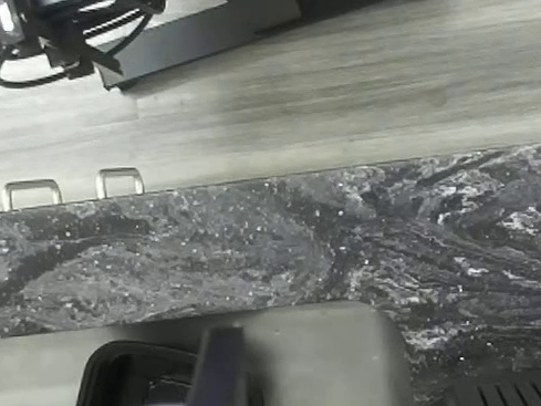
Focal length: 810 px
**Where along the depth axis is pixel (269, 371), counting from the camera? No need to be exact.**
70 cm

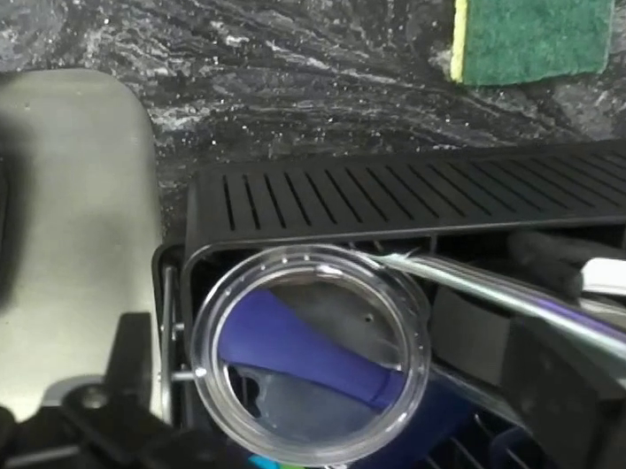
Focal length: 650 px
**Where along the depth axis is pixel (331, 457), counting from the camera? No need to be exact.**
23 cm

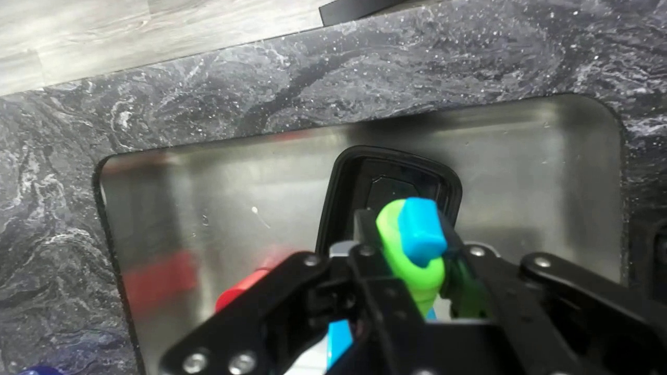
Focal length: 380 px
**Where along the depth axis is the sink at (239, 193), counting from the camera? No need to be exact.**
55 cm

